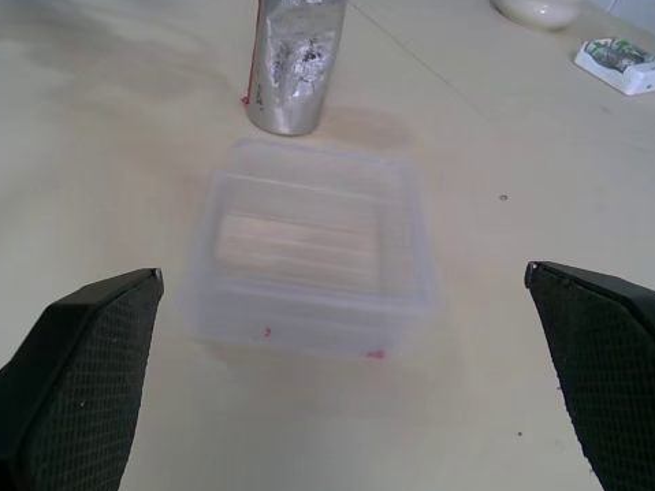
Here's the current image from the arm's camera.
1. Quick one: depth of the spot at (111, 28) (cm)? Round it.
I'd say 41 cm.
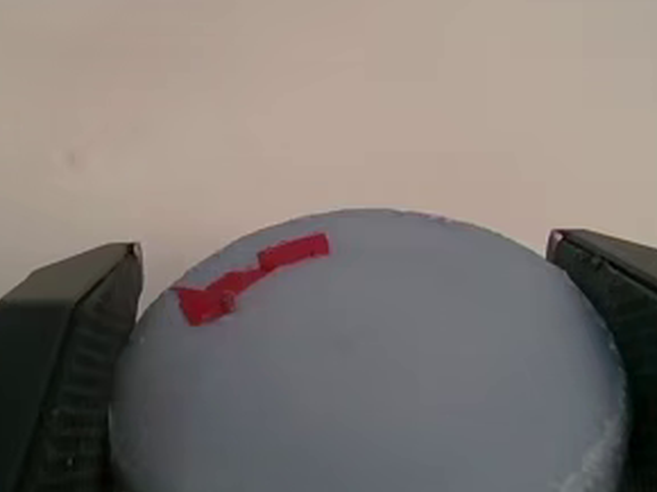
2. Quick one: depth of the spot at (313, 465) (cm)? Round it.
I'd say 7 cm.
